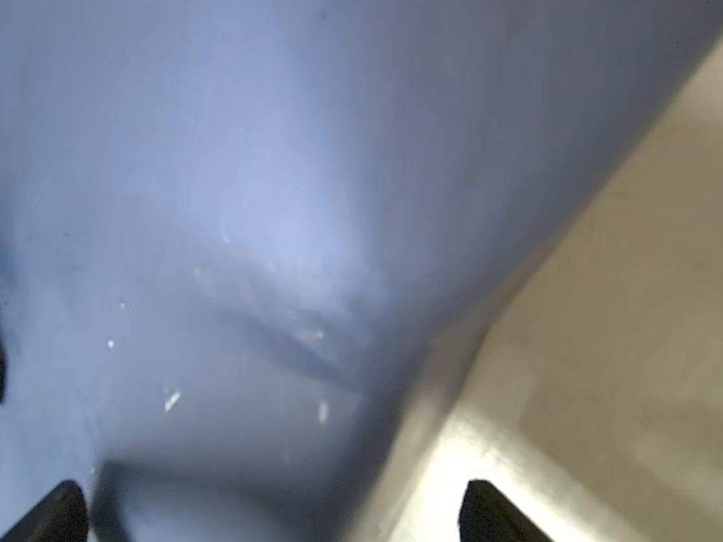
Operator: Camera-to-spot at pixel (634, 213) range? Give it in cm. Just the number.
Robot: 11.6
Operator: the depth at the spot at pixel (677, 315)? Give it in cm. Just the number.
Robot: 11.4
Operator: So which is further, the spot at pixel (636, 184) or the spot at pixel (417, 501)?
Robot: spot at pixel (417, 501)
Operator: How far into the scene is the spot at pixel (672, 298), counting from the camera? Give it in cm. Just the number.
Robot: 11.4
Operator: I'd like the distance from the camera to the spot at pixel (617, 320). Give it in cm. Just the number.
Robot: 11.8
